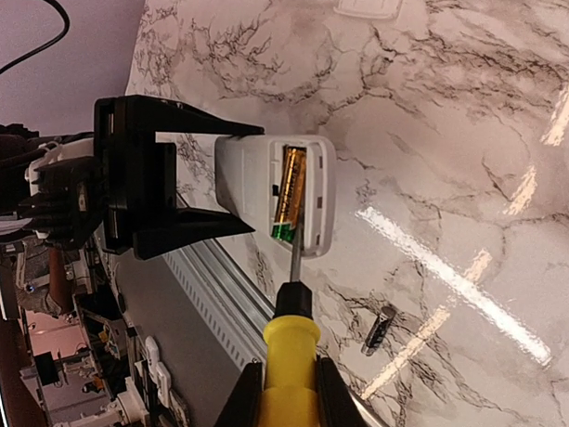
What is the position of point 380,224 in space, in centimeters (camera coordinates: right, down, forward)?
(6.3, 0.7, 20.5)

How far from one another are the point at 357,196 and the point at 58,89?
0.654 m

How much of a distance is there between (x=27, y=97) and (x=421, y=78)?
0.710 m

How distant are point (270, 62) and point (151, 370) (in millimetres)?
681

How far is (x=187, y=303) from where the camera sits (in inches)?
17.54

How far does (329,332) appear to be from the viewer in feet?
0.816

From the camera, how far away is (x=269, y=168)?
0.504ft

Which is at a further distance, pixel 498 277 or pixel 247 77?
pixel 247 77

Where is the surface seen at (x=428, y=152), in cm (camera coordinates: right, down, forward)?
(8.5, -3.6, 17.3)

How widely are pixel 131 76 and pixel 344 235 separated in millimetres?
543

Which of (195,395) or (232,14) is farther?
(195,395)

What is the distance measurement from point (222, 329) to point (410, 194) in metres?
0.292

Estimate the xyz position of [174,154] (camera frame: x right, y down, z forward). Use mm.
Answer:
(-83, -45, 231)

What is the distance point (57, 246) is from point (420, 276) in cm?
19.6

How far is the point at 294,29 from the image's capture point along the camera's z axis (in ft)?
0.764

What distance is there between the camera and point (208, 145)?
1.138ft

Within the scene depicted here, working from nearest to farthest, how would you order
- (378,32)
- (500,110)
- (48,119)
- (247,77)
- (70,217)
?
(70,217) → (500,110) → (378,32) → (247,77) → (48,119)

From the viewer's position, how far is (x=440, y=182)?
0.170 m

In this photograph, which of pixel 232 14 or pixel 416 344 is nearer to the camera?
pixel 416 344

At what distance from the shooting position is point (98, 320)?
9.689 feet

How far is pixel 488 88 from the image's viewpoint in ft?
0.459

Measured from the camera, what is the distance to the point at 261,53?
265 mm

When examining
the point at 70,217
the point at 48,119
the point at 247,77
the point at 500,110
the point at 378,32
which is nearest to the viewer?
the point at 70,217
